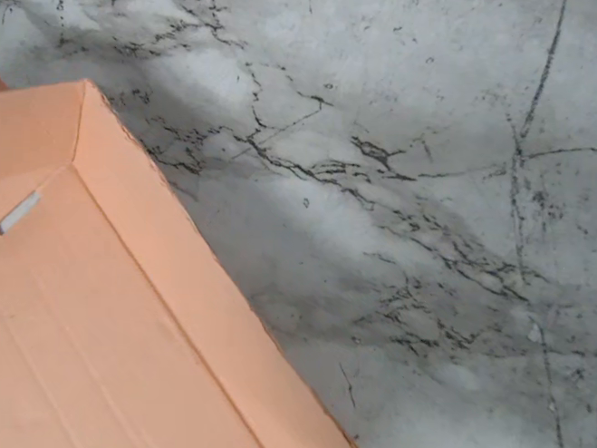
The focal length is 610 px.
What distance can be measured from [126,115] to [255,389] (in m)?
0.11

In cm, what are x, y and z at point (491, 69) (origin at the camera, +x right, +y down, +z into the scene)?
(6.3, -4.8, 21.2)

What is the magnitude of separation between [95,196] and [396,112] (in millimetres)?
109

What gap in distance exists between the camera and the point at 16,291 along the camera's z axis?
211mm

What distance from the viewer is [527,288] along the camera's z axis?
191 mm

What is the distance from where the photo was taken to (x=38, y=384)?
201 millimetres

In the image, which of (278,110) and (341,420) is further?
(278,110)

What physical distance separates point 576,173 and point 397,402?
0.283ft

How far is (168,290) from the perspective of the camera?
20.0 cm

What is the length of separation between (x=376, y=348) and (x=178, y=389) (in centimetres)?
6.5

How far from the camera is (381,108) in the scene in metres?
0.21

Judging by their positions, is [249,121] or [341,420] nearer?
[341,420]

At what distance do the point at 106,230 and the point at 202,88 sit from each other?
0.06 m

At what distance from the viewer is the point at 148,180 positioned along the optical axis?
7.41 inches

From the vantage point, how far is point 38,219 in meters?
0.22

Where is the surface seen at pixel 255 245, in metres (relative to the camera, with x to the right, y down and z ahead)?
(-0.016, 0.007, 0.207)

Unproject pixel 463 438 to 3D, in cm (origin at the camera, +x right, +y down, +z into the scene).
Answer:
(4.7, 5.9, 18.2)

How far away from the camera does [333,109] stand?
216mm

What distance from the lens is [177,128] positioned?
223 millimetres
